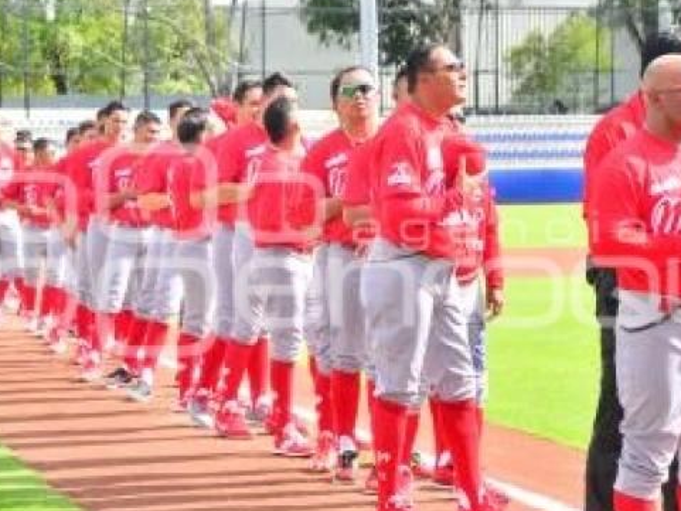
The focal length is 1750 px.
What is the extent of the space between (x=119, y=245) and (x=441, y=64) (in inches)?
279

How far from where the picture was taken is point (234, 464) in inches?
419

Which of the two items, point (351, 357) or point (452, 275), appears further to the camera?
point (351, 357)

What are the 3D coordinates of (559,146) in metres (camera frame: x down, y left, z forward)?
(-3.03, -6.10, 48.43)

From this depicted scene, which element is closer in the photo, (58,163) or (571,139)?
(58,163)

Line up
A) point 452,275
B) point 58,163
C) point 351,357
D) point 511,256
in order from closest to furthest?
point 452,275
point 351,357
point 58,163
point 511,256

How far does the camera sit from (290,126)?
11040 millimetres

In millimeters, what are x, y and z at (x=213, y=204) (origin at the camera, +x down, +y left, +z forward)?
(-349, 871, 11988)

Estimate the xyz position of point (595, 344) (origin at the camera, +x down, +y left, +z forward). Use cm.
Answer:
(86, -246, 1685)

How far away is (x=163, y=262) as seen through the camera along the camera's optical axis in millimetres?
13683

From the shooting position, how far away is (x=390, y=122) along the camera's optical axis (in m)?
8.20

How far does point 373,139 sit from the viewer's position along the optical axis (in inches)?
326

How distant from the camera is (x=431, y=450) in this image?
10877 mm

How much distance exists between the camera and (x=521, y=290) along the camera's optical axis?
2251 cm

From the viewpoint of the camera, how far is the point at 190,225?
12.8 m

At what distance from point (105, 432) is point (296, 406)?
163cm

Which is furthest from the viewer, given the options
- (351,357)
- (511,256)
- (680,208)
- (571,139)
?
(571,139)

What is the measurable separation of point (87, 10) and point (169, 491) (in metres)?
46.6

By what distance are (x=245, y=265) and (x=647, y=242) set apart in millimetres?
5341

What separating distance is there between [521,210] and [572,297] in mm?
21142

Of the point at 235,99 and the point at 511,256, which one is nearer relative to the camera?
the point at 235,99

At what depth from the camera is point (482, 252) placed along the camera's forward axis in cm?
880

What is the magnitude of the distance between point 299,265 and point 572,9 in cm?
4649
